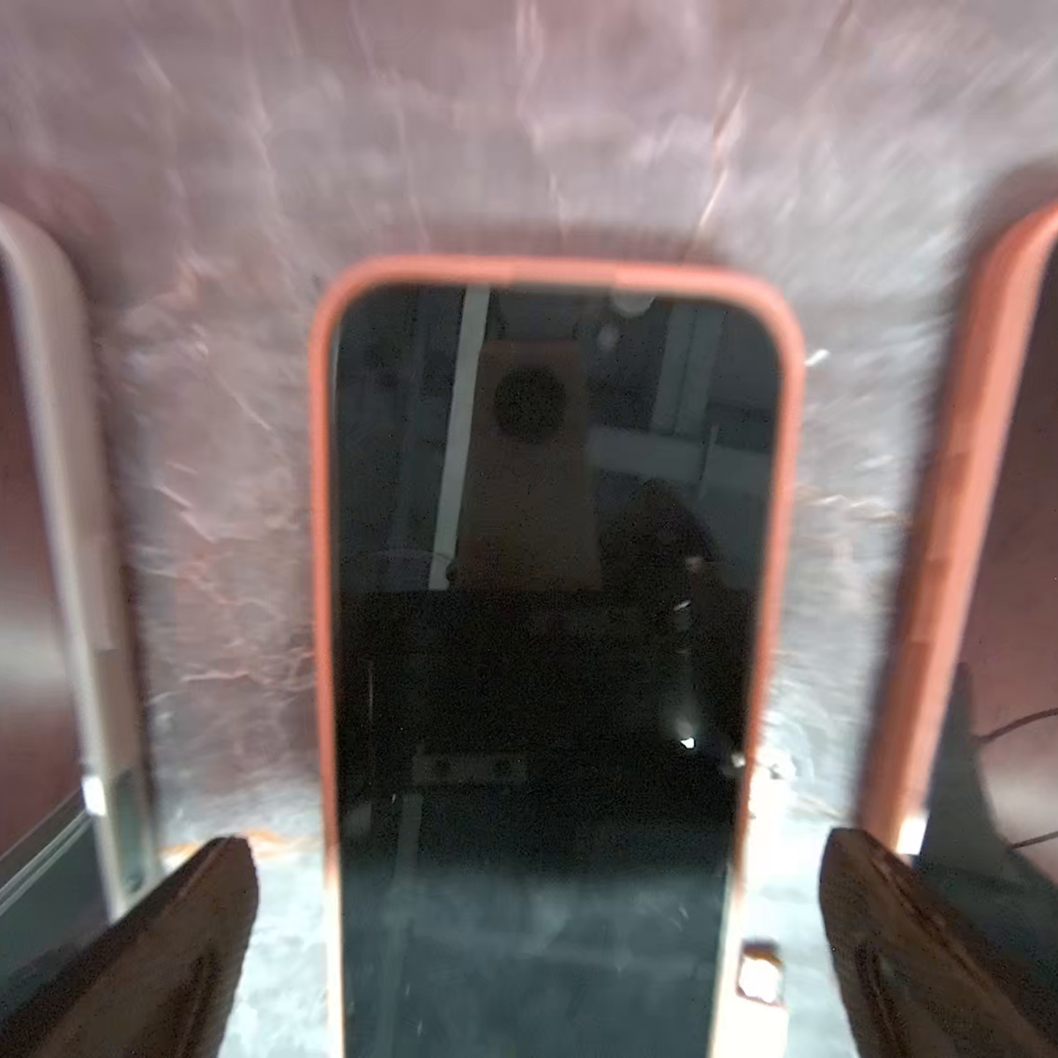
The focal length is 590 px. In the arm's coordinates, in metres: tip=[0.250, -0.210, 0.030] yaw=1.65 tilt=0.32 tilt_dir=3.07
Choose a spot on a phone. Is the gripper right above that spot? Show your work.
Phone: pixel (550, 594)
Where the gripper would land: (535, 808)
Offset right in the image: about 0.002 m
Offset up in the image: about 0.038 m
Image right, in the arm's axes = (cos(yaw), sin(yaw)) = (cos(1.65), sin(1.65)) = (-0.079, 0.997)
Image up, in the arm's axes = (-sin(yaw), cos(yaw)) = (-0.997, -0.079)
Move = offset right * image right + offset up * image up = 0.002 * (-0.079, 0.997) + 0.038 * (-0.997, -0.079) = (-0.038, -0.001) m
New position = tip + move = (0.250, -0.210) + (-0.038, -0.001) = (0.212, -0.211) m
Length of the move = sqrt((-0.038)^2 + (-0.001)^2) = 0.038 m
Lined up (within 0.02 m)? 0.038 >= 0.02, so no
